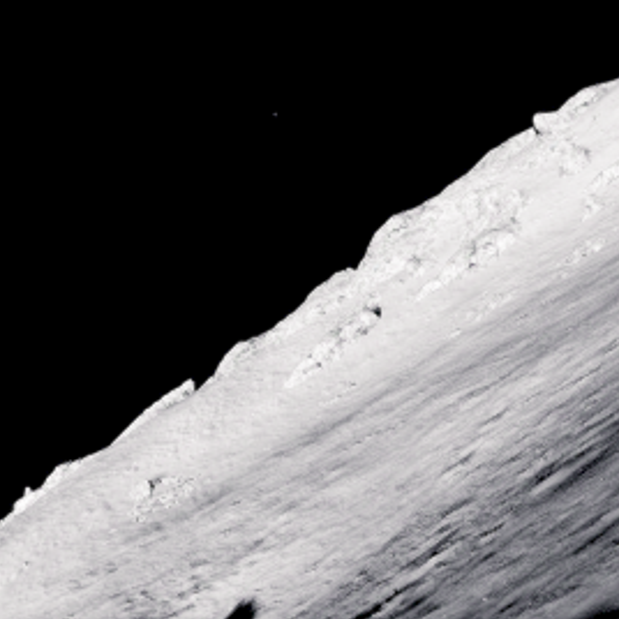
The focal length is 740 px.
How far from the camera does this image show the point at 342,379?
230 feet

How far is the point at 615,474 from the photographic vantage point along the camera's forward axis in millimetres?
12190

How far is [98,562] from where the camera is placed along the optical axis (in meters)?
58.1

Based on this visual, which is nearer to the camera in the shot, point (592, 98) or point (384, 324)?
point (384, 324)

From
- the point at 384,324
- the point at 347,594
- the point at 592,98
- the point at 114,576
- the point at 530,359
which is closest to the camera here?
the point at 347,594

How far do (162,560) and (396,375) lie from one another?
25.2 meters

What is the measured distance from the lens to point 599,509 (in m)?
11.0

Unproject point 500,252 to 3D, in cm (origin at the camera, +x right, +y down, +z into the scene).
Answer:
(1780, -482, 7221)

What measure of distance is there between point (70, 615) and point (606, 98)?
72609mm

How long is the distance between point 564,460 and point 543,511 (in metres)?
3.30

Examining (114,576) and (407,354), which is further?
(407,354)

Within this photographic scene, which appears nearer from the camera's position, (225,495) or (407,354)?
(225,495)

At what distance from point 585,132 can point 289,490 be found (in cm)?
5422

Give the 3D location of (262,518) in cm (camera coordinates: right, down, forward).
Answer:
(-286, 1252, 4236)

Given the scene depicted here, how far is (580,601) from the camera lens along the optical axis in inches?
303

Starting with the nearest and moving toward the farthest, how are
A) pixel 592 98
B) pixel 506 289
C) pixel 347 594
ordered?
pixel 347 594
pixel 506 289
pixel 592 98

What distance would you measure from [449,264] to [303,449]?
28.1 meters

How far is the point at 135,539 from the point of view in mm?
58729

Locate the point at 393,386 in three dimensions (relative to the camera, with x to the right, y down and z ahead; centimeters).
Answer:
(654, 647, 5869)

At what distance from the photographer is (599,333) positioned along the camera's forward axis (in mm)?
29642

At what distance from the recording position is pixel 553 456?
17.9 meters

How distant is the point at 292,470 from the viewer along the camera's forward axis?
4958cm

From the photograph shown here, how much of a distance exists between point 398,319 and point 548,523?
62223 mm
